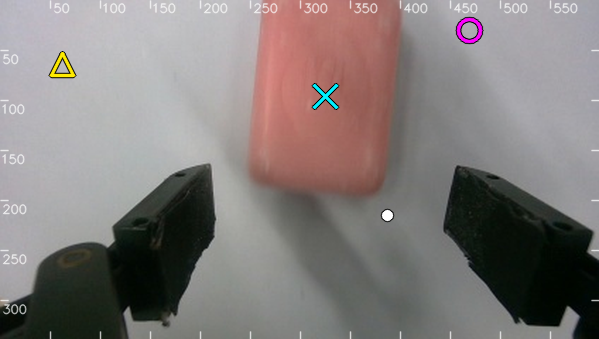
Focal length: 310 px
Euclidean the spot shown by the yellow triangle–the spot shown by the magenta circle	19cm
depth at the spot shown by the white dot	14cm
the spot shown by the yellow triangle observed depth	14cm
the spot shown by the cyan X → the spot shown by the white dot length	7cm
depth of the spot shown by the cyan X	11cm
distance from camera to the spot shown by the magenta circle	14cm
